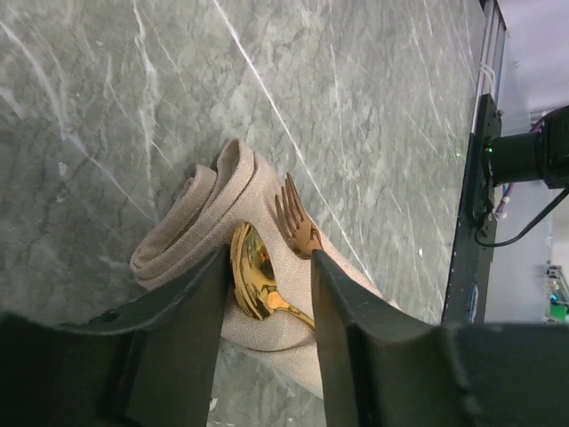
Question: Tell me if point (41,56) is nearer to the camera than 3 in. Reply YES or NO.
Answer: NO.

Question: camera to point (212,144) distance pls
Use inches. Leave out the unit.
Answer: 7.2

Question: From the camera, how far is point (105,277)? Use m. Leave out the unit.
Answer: 0.143

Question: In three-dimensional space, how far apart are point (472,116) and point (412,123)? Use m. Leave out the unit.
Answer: 0.187

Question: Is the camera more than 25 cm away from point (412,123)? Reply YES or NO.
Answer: YES.

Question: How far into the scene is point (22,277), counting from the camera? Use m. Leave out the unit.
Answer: 0.124

